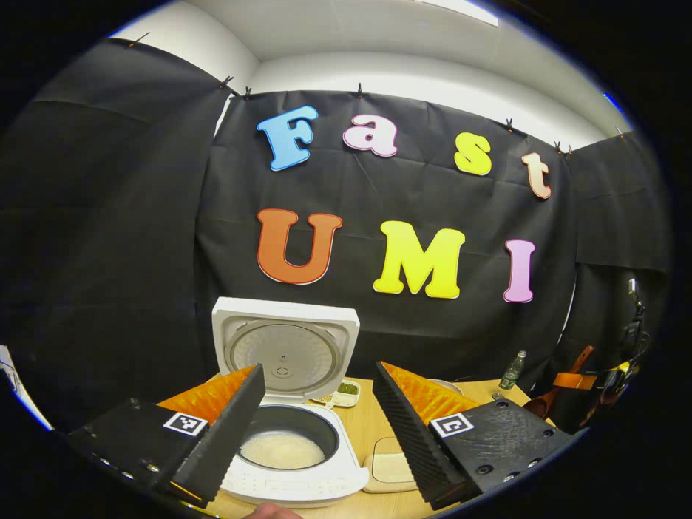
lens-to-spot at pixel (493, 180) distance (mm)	789
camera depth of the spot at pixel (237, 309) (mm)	304
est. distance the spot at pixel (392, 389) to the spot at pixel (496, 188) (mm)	991
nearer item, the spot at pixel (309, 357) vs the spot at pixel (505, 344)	spot at pixel (309, 357)
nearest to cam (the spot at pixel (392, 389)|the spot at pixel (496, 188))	spot at pixel (392, 389)
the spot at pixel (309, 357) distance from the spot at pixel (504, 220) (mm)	891
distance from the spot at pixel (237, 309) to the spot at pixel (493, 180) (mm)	1013
